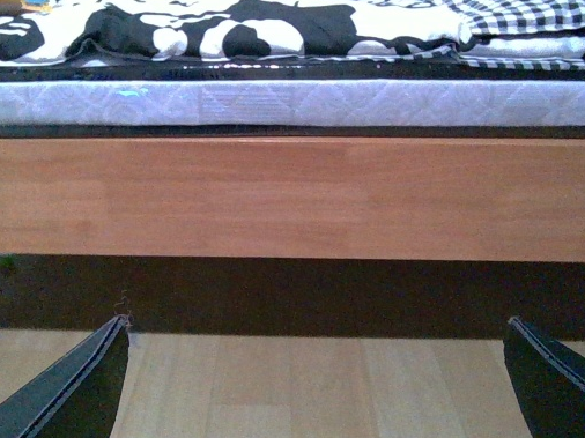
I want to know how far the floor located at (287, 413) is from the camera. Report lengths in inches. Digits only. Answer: 28.6
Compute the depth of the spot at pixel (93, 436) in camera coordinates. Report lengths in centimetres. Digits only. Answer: 8.2
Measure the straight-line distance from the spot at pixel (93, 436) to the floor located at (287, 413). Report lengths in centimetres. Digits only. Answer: 70.0
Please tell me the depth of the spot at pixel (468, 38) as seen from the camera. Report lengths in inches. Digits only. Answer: 22.5
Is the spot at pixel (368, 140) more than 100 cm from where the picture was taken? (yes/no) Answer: No
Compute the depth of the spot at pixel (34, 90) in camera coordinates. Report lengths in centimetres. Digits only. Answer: 54.7
